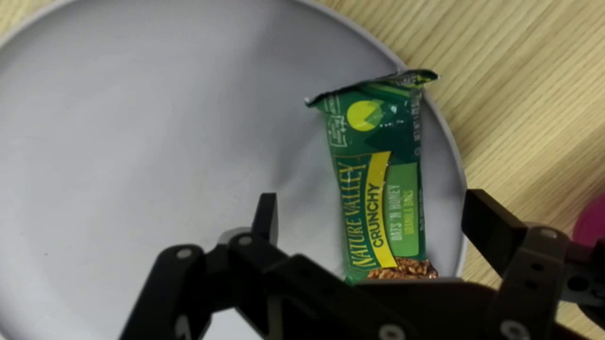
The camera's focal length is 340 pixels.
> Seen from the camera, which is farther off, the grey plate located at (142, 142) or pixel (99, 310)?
It would be pixel (99, 310).
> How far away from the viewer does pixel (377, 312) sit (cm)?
Its depth is about 7.5 centimeters.
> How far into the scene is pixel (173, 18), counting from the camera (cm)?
I'd estimate 14.7 centimeters.
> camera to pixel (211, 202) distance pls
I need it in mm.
Approximately 185 millimeters.
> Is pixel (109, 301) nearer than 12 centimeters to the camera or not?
no
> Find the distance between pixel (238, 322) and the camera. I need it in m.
Maybe 0.214 meters.
